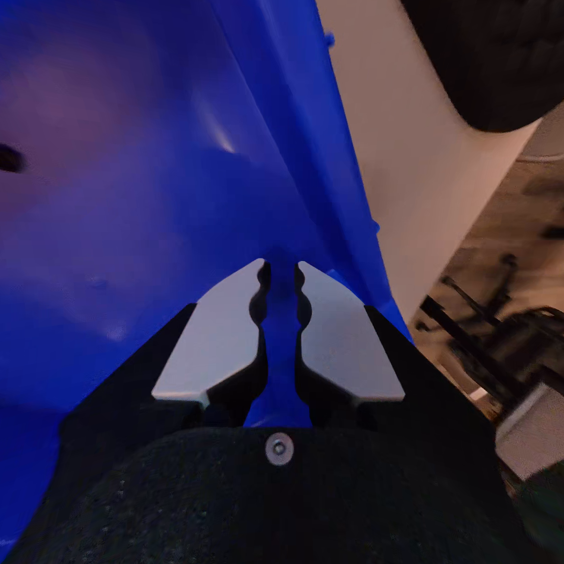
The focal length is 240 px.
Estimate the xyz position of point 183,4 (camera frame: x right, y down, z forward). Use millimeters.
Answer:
(-37, -104, 91)

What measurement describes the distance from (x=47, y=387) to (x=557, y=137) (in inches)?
19.36

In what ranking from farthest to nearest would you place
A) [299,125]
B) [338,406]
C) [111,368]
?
[111,368], [299,125], [338,406]

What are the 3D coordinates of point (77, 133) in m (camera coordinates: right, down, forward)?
(-0.088, -0.065, 0.106)

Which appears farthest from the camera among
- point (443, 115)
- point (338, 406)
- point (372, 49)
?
point (443, 115)

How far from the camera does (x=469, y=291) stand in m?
1.632

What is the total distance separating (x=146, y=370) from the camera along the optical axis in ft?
0.224

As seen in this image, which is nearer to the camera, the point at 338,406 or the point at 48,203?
the point at 338,406

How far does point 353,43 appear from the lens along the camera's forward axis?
0.368 ft

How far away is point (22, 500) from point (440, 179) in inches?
13.85

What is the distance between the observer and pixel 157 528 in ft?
0.129

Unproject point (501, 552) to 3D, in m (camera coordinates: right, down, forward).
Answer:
(0.034, 0.042, 0.038)

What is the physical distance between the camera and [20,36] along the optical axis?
86mm

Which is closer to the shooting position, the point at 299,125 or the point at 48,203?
the point at 299,125

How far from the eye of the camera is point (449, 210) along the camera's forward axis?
19.0 cm

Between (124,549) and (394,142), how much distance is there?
18.9cm

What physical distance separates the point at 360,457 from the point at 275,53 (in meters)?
0.108

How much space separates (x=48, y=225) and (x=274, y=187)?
11.7cm

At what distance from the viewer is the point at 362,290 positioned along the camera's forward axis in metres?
0.149

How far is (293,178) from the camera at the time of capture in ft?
0.459

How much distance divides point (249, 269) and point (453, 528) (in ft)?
0.325

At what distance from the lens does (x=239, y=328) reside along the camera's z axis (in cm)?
8.3

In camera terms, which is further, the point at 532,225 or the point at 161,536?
the point at 532,225
